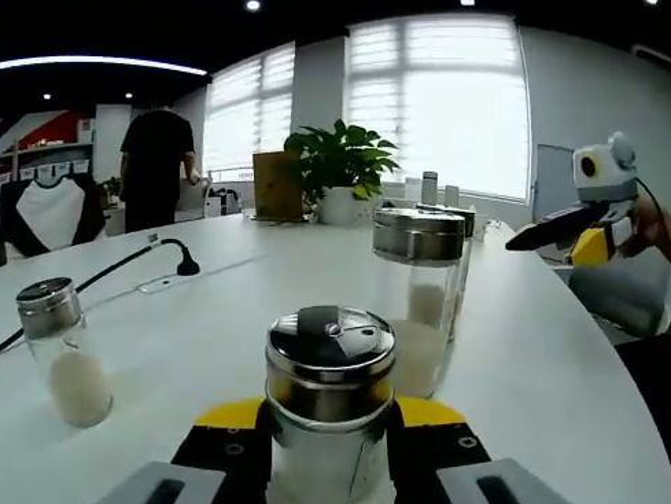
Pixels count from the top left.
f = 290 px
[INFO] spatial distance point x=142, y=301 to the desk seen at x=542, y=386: 431 mm
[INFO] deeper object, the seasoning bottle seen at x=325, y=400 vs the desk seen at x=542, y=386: the desk
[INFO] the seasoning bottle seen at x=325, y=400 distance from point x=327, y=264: 413 mm
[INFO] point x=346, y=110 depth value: 2576 mm
